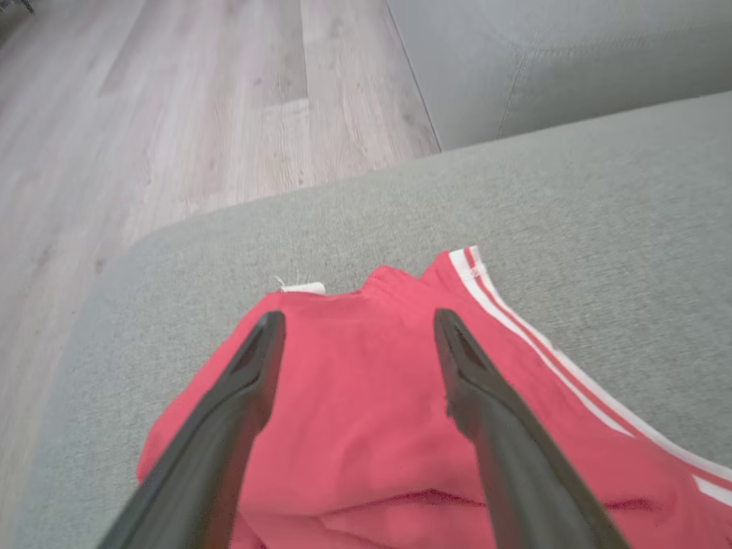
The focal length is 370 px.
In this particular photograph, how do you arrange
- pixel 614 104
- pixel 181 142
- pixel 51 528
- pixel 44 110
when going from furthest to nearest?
pixel 44 110, pixel 181 142, pixel 614 104, pixel 51 528

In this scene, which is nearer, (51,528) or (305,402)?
(305,402)

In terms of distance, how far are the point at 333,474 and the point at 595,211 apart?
0.23m

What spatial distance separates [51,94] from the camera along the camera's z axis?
1336 millimetres

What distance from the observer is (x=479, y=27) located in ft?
1.64

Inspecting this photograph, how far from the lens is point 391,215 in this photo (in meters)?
0.28

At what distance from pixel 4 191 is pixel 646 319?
59.03 inches

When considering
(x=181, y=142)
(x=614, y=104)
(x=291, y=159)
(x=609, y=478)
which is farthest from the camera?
(x=181, y=142)

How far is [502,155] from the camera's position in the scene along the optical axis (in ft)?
0.96

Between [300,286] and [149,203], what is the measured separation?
2.720 feet

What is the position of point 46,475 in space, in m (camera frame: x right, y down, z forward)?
(-0.202, 0.127, 0.218)

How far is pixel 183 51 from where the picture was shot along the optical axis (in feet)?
4.39

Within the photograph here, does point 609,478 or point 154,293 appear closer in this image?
point 609,478

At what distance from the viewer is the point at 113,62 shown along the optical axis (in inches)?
54.76

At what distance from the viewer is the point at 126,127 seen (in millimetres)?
1112

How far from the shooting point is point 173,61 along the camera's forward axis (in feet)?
4.28

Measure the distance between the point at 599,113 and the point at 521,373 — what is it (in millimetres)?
424

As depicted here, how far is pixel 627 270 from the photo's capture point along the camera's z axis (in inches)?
8.35

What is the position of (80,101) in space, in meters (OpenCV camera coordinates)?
(-0.985, -0.598, 1.258)

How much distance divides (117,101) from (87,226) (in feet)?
1.88

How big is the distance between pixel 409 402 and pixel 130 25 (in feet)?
6.83

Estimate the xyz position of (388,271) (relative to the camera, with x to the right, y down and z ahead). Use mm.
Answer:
(14, -1, 228)

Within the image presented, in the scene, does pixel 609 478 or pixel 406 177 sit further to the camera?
pixel 406 177
